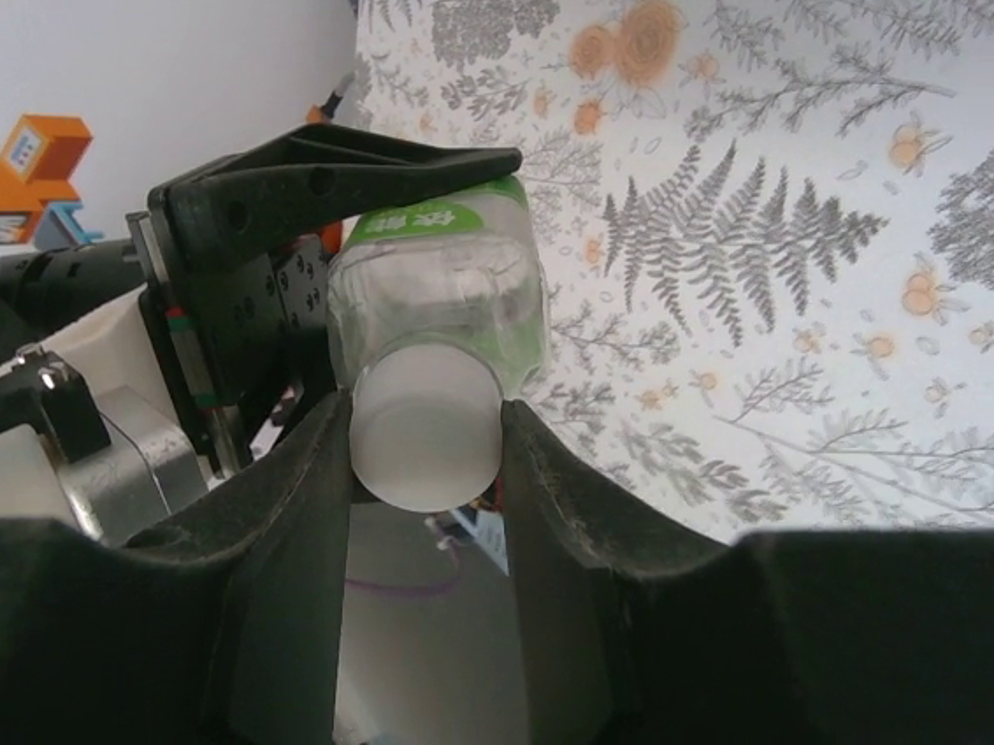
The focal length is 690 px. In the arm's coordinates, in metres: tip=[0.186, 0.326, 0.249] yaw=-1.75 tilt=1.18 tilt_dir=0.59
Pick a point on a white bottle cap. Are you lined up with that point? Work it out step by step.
White bottle cap: at (425, 438)
Where the gripper would land if lowered vertically: (949, 327)
Error right in the picture ≈ 0.010 m (measured parallel to the ground, though from here the point appears left of the landing spot)
Error up in the picture ≈ -0.002 m
Picture right, in the arm's axes = (cos(yaw), sin(yaw)) = (cos(-1.75), sin(-1.75)) = (-0.178, -0.984)
Picture up, in the arm's axes = (-sin(yaw), cos(yaw)) = (0.984, -0.178)
Move = error right × picture right + error up × picture up = 0.010 × (-0.178, -0.984) + (-0.002) × (0.984, -0.178) = (-0.004, -0.009) m
Goal = tip + move = (0.186, 0.326) + (-0.004, -0.009) = (0.182, 0.317) m
Distance to move = √((-0.004)² + (-0.009)²) = 0.010 m
Lined up (within 0.02 m)? 0.010 < 0.02, so yes
